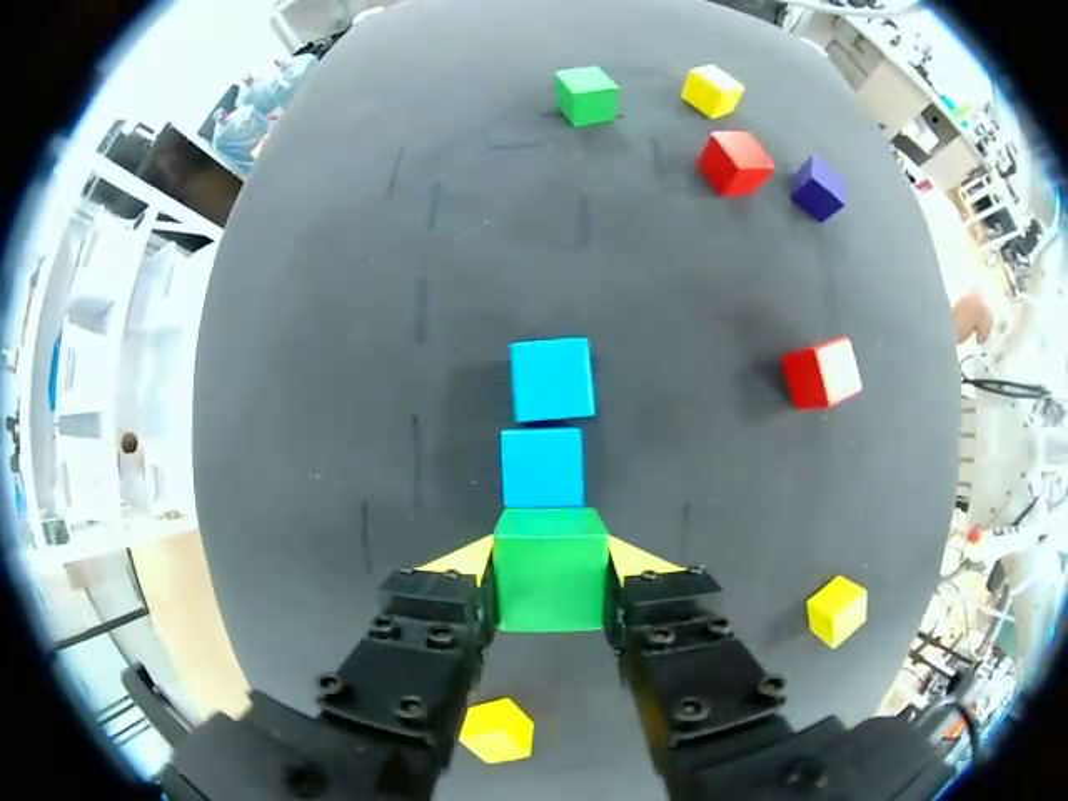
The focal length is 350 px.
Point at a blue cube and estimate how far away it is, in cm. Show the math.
Position in the image: (551, 367)
Endpoints: (549, 341), (555, 419)
Size in the image = √((555 − 549)² + (419 − 341)²) = 78 px
Real size ≈ 3.0 cm
Depth = focal length × real size ÷ size in the image = 350 × 3.0 ÷ 78 = 13.5 cm
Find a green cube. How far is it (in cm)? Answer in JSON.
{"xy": [591, 109], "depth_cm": 15.4}
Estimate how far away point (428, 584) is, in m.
0.071
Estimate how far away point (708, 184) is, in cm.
16.4
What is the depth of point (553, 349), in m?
0.131
